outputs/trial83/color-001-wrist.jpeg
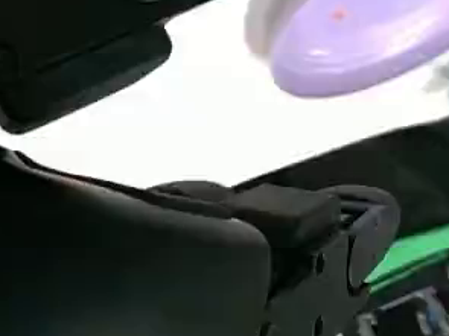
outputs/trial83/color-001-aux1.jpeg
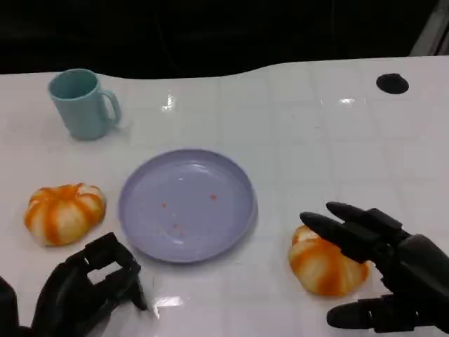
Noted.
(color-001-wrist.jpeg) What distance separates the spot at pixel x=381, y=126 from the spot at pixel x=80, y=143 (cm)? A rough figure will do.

35

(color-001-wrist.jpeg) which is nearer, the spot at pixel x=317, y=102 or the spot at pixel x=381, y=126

spot at pixel x=317, y=102

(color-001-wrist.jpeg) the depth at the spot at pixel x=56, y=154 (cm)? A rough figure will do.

42

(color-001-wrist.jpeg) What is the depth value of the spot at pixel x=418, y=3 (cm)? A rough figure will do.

40

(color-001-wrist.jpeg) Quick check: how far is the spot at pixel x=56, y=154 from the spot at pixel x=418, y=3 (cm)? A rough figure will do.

27

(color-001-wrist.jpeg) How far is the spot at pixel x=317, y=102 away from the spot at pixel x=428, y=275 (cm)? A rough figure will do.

108

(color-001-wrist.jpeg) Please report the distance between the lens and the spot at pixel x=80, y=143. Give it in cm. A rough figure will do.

42

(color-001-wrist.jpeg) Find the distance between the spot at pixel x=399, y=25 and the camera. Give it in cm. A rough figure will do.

41

